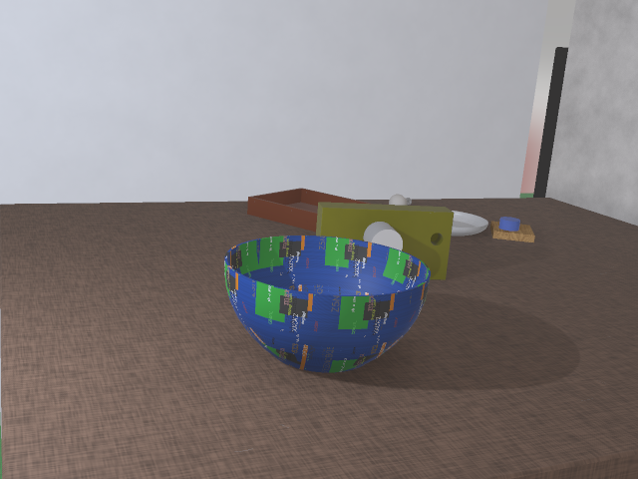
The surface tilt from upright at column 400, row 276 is 13 deg.
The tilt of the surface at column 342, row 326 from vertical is 15 deg.
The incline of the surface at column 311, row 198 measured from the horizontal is 89 deg.
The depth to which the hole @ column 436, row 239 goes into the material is 0.017m.
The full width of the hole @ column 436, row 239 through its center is 0.014m.
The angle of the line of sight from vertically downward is 75 deg.
